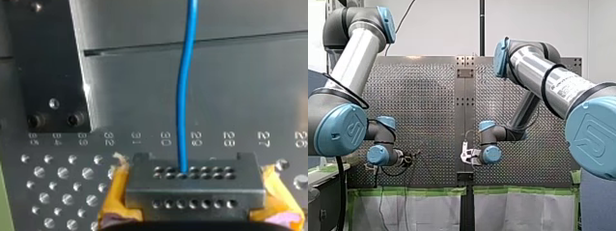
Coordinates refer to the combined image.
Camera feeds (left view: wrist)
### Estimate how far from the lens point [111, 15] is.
232mm

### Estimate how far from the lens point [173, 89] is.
227mm

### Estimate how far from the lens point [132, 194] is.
108mm

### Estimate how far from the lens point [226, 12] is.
205mm

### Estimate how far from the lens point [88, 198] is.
273mm

